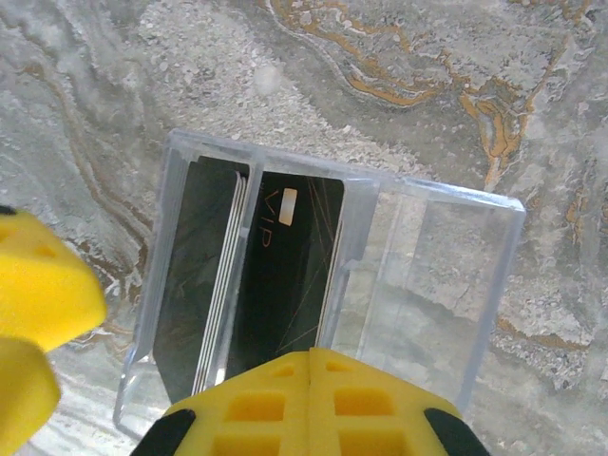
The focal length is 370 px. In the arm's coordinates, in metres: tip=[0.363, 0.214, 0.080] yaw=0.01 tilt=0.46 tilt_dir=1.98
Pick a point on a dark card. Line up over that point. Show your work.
Dark card: at (292, 237)
Going straight down, the gripper lands at: (336, 311)
Gap right in the picture ~ -0.008 m
Gap up in the picture ~ 0.033 m
Picture right, in the arm's axes = (cos(yaw), sin(yaw)) = (cos(0.01), sin(0.01)) = (1.000, 0.010)
Picture up, in the arm's axes = (-sin(yaw), cos(yaw)) = (-0.010, 1.000)
Move = gap right * picture right + gap up * picture up = -0.008 * (1.000, 0.010) + 0.033 * (-0.010, 1.000) = (-0.008, 0.033) m
New position = tip + move = (0.363, 0.214) + (-0.008, 0.033) = (0.355, 0.247) m
Length of the move = sqrt((-0.008)**2 + 0.033**2) = 0.034 m
Lined up already (within 0.02 m)? 0.034 >= 0.02, so no
